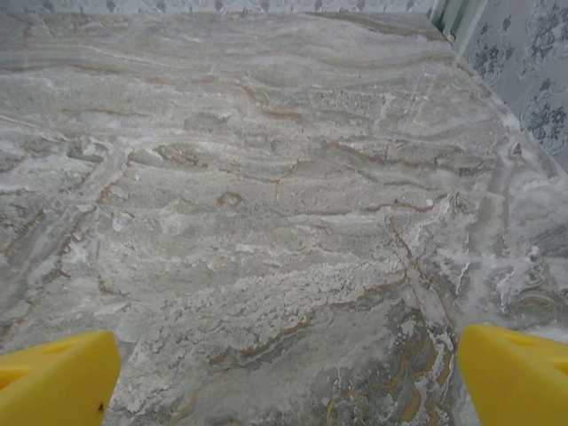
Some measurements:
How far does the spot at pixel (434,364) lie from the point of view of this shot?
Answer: Maybe 15.6 cm.
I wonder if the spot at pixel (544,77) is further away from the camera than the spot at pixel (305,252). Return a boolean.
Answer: True
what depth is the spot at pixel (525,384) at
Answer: That's 6.9 cm.
